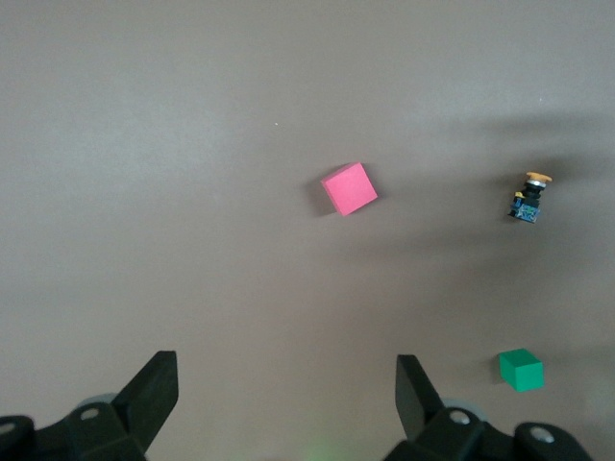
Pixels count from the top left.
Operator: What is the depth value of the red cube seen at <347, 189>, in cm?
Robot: About 54.9 cm from the camera.
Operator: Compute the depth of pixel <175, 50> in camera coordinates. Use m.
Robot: Estimated at 0.550 m.
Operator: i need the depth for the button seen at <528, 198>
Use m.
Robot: Its depth is about 0.607 m.
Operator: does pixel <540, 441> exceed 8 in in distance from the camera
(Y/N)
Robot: N
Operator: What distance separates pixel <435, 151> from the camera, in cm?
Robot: Somewhere near 60.8 cm.
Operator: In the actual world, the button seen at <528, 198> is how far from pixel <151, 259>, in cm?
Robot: That's roughly 62.7 cm.
